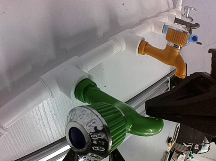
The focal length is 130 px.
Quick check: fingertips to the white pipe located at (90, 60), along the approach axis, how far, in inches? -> Roughly 4.9 in.
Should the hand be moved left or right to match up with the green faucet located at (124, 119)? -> right
